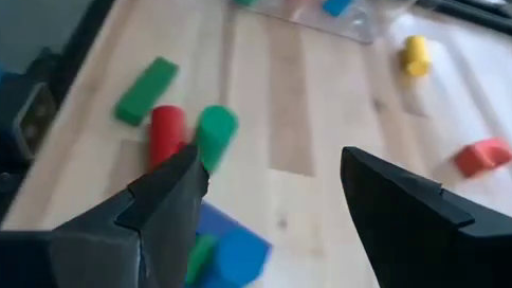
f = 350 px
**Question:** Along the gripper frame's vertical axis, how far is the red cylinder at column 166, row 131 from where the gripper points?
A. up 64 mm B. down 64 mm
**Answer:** B

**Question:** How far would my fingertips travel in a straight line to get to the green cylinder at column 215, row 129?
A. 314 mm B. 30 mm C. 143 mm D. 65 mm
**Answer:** C

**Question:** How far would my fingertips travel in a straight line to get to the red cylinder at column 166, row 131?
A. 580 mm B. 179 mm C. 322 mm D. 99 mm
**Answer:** B

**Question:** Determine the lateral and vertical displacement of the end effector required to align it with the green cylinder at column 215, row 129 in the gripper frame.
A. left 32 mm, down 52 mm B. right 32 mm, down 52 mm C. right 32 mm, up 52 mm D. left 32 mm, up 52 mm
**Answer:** A

